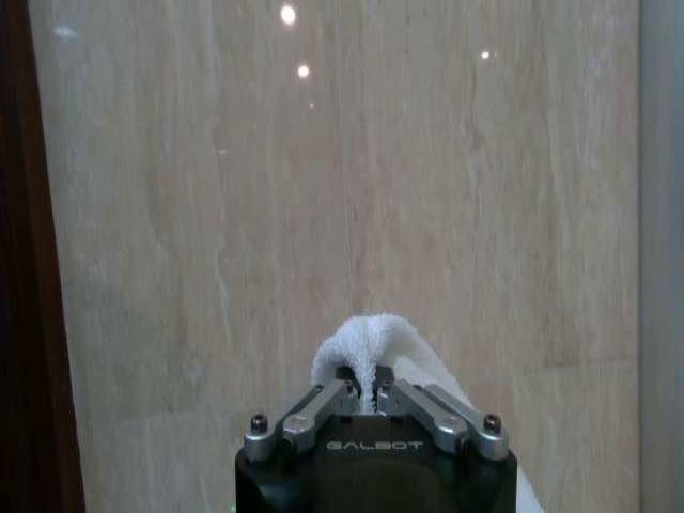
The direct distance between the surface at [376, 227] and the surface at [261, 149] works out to 107 millimeters.
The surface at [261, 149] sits 286 millimeters from the camera.
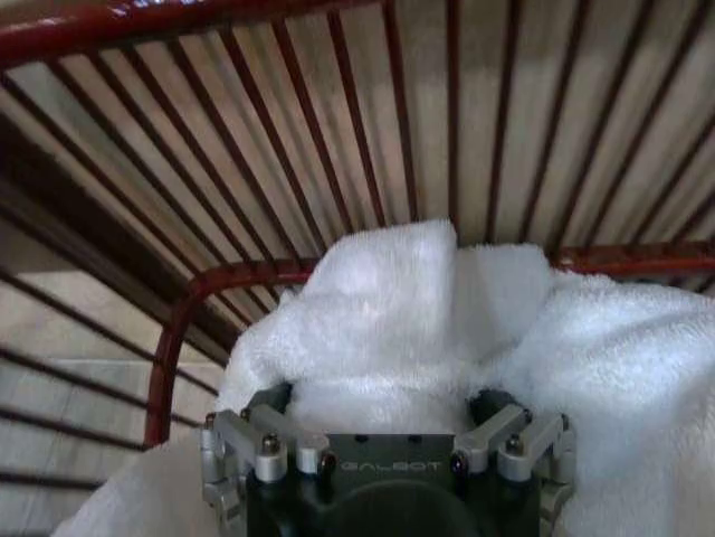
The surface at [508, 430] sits 142 millimeters from the camera.
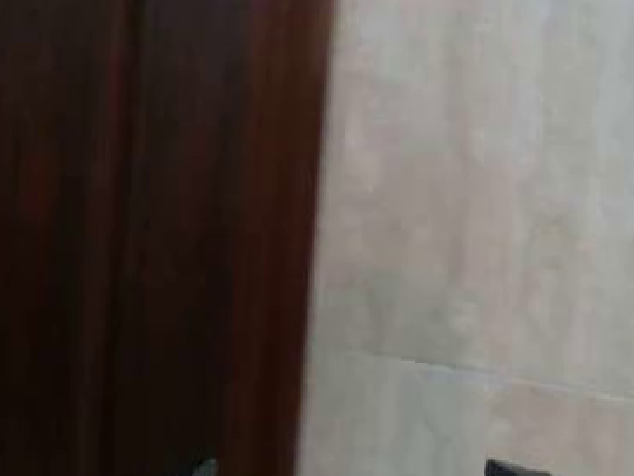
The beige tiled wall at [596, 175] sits 371 millimeters from the camera.
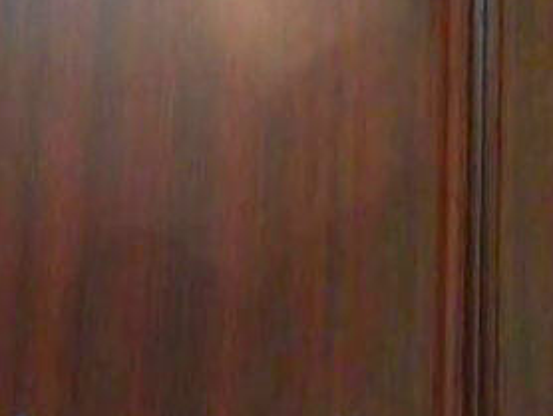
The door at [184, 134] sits 448 millimeters from the camera.
